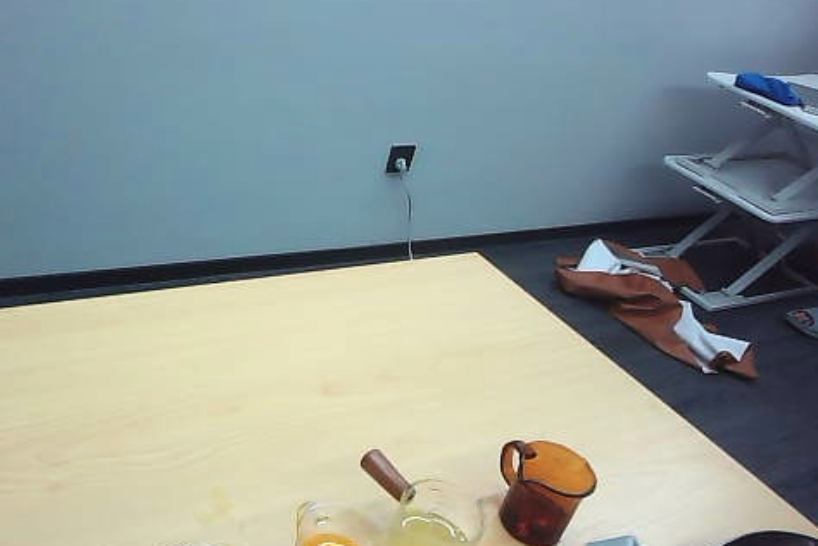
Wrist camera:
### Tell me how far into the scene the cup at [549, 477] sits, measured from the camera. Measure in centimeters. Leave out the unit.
60.6

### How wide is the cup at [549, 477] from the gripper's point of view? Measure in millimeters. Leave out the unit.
59

